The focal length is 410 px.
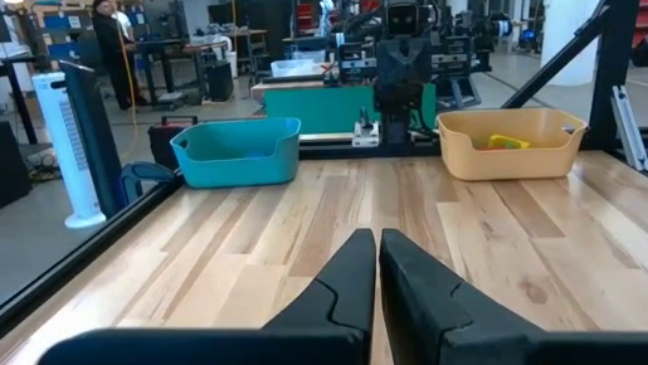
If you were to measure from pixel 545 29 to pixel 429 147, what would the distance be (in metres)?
3.566

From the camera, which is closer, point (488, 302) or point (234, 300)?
point (488, 302)

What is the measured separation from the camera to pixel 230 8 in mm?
4377

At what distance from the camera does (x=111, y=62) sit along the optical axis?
432.3 cm

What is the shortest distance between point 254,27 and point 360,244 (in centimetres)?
468.6

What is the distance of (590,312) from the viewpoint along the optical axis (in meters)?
0.331

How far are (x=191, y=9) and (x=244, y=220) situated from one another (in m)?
4.528

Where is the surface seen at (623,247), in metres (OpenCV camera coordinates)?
(0.317, 0.069, 0.415)

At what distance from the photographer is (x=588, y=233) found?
0.448m

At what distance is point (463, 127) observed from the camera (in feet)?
2.293

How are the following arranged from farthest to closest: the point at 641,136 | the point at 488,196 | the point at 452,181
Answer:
1. the point at 641,136
2. the point at 452,181
3. the point at 488,196

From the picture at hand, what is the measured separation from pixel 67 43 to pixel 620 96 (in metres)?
4.874

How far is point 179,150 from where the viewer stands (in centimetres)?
66.4

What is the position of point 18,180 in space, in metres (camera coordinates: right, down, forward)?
(-2.296, -0.015, 3.141)

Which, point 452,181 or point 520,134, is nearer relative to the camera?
point 452,181

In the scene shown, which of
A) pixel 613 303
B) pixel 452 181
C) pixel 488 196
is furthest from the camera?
pixel 452 181

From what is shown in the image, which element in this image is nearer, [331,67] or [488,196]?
[488,196]

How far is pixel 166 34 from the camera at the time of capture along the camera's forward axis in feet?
14.762

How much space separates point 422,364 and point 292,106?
1.740 meters

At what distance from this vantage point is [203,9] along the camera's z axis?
14.503 feet

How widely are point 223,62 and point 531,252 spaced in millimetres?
4416

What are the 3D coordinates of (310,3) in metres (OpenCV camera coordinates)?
(-0.131, -1.720, 3.891)

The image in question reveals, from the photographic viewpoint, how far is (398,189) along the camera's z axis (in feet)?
2.006
